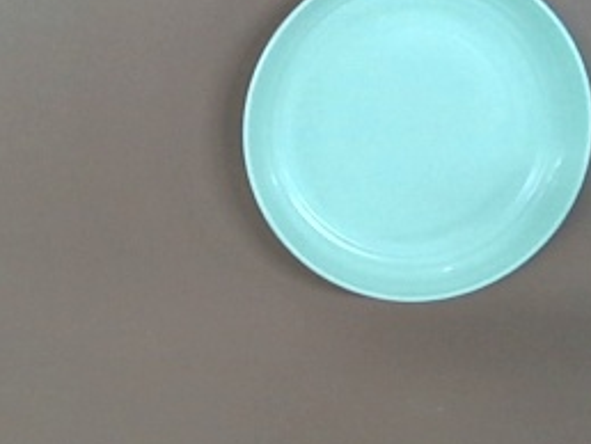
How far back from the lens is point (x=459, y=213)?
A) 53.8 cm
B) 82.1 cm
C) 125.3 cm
A) 53.8 cm
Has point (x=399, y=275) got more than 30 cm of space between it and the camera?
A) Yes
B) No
A) Yes
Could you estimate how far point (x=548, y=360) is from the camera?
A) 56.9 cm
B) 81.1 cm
A) 56.9 cm
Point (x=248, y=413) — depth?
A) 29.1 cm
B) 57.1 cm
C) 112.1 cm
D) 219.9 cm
B) 57.1 cm
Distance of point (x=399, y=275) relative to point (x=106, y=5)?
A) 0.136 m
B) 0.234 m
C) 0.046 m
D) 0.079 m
B) 0.234 m
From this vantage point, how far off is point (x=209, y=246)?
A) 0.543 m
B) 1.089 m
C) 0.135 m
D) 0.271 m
A) 0.543 m
